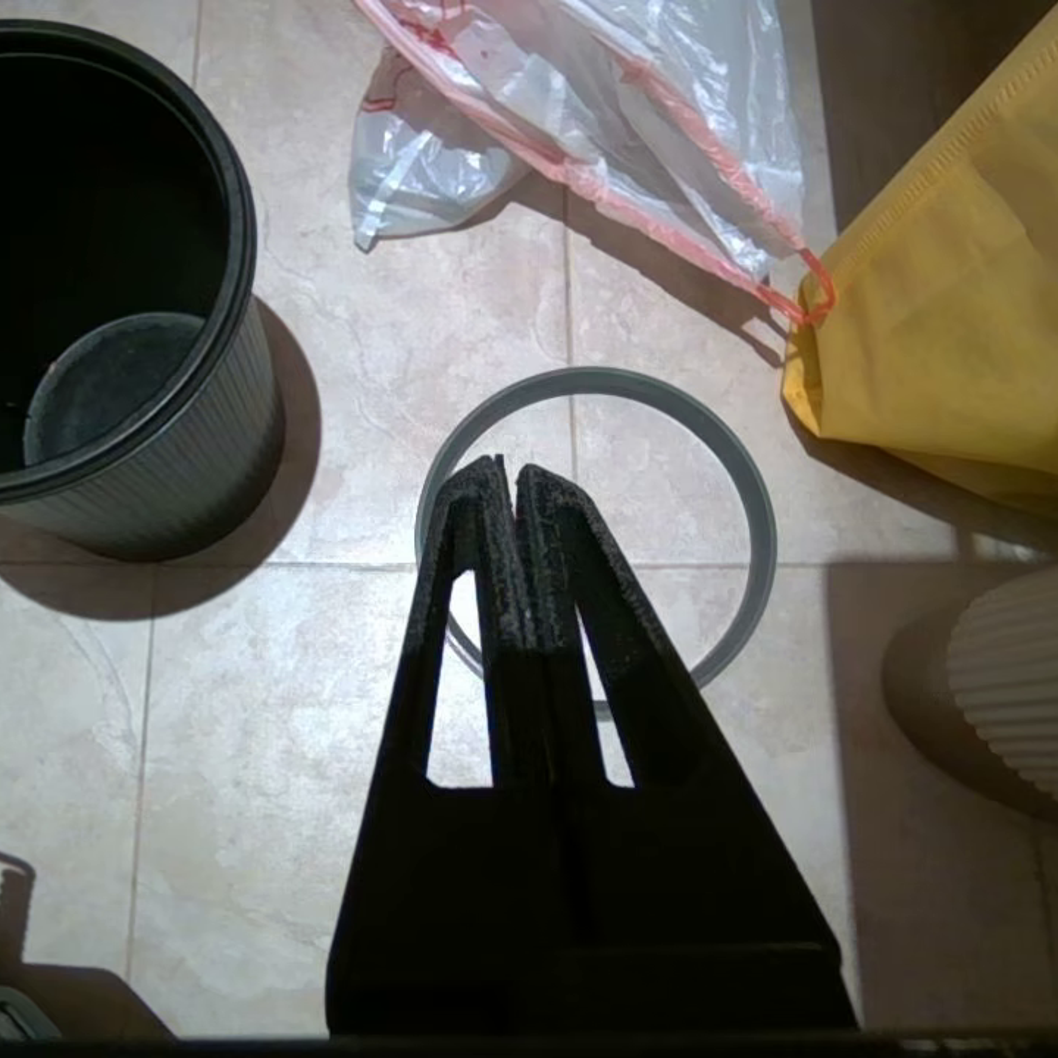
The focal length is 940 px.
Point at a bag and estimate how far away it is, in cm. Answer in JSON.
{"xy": [626, 90], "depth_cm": 58.9}
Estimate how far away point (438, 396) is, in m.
0.696
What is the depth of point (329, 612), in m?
0.663
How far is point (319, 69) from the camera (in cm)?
76.9
